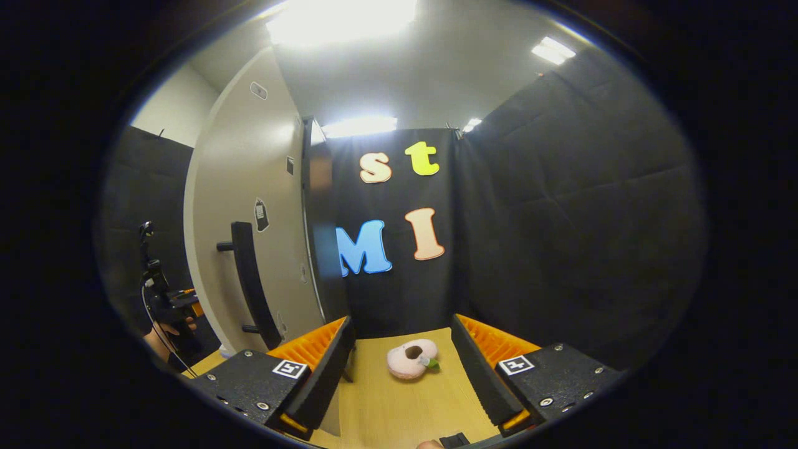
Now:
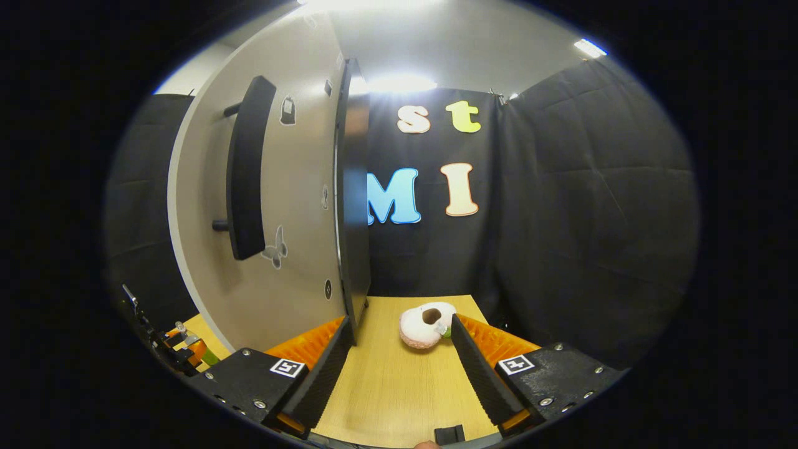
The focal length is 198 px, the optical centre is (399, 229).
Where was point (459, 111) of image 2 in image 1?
[418, 154]
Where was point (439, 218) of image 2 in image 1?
[409, 264]
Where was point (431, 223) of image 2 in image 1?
[402, 269]
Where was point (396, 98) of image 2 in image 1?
[357, 146]
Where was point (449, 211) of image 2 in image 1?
[417, 256]
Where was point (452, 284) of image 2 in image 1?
[430, 321]
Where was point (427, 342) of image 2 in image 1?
[414, 373]
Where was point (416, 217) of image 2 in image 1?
[387, 265]
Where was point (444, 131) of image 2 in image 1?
[405, 176]
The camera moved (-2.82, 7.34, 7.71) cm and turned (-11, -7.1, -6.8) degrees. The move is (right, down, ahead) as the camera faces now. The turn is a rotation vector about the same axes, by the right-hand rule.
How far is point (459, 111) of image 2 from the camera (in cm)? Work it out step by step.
Match in image 1: (418, 154)
Lens distortion: too large to triangulate
Depth by eye: about 93.7 cm
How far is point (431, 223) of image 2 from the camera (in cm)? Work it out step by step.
Match in image 1: (402, 269)
Lens distortion: small
Corrected for the turn = (402, 269) rotated by (11, 7.1, 6.8) degrees = (424, 232)
Shift in y = 232 - 223 = 9 px, too small to triangulate
Depth by eye: about 93.1 cm
